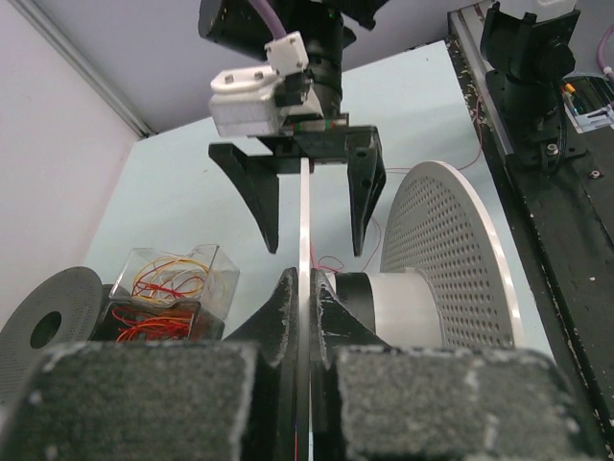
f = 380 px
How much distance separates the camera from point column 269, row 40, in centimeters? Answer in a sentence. Looking through the camera, point column 269, row 40 is about 28.5 cm away.
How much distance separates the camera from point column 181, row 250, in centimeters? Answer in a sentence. Looking through the camera, point column 181, row 250 is about 61.2 cm away.
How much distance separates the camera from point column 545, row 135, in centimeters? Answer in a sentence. Looking through the camera, point column 545, row 135 is about 45.5 cm away.
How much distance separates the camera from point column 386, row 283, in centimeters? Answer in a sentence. Looking through the camera, point column 386, row 283 is about 18.8 cm away.
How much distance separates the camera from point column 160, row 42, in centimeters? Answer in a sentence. Looking through the camera, point column 160, row 42 is about 76.0 cm away.
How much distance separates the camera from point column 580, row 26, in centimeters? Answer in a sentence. Looking through the camera, point column 580, row 26 is about 55.8 cm away.
